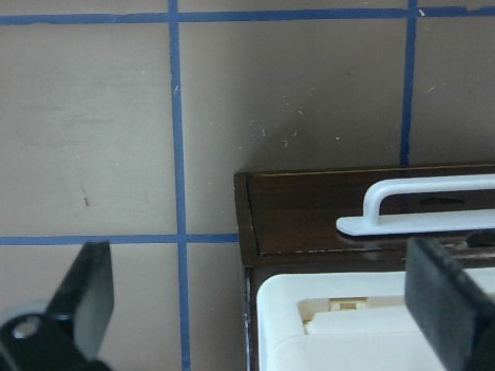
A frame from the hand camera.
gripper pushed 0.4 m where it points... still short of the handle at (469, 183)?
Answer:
no
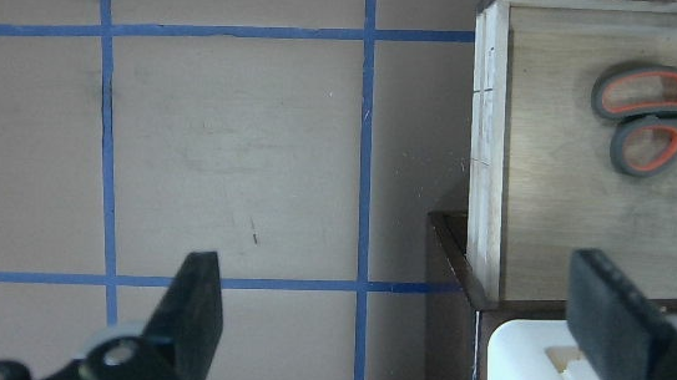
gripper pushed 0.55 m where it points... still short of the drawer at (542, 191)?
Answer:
no
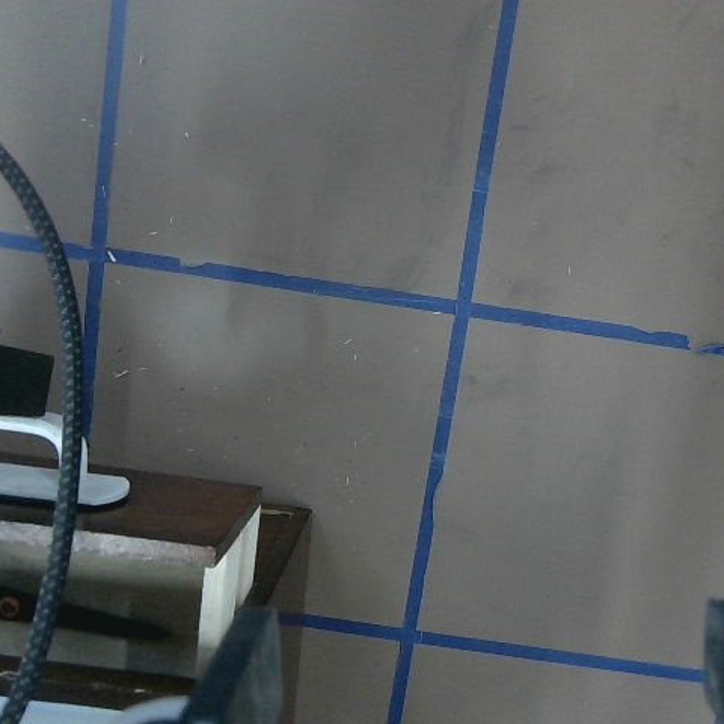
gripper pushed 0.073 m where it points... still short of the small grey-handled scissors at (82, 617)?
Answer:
yes
